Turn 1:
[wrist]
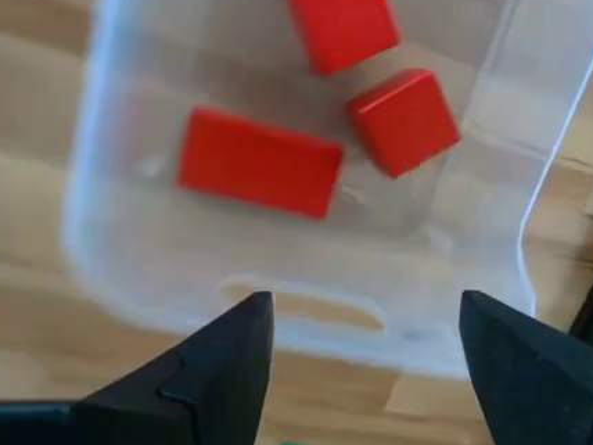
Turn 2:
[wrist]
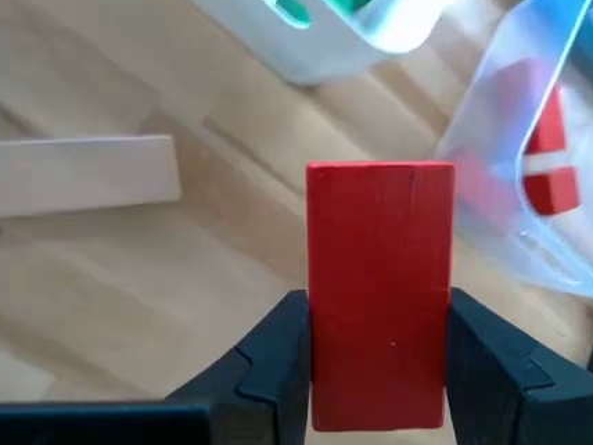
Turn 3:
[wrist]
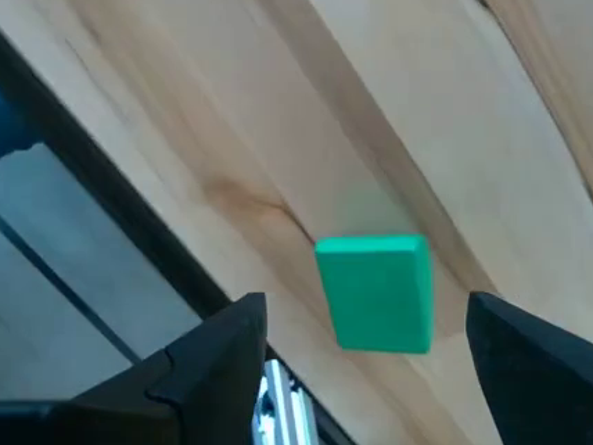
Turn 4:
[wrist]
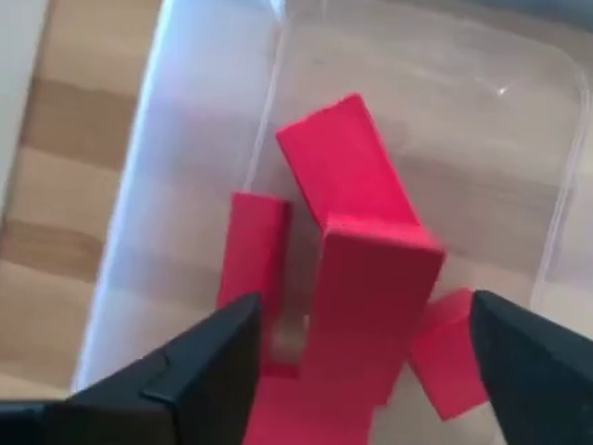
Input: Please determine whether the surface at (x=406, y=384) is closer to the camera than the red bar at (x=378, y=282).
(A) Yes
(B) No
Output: (B)
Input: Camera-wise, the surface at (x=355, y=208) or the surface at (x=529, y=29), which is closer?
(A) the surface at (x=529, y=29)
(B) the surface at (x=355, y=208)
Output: (B)
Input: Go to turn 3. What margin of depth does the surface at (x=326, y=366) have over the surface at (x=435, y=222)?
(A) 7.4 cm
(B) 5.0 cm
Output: (B)
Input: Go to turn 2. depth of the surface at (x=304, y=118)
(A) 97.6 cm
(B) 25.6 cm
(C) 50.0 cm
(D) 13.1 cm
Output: (B)
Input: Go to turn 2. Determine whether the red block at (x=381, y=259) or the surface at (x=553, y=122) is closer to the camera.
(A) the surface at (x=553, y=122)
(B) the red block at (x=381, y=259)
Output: (B)
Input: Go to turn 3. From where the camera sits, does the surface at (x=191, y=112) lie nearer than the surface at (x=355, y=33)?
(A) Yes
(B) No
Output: (B)
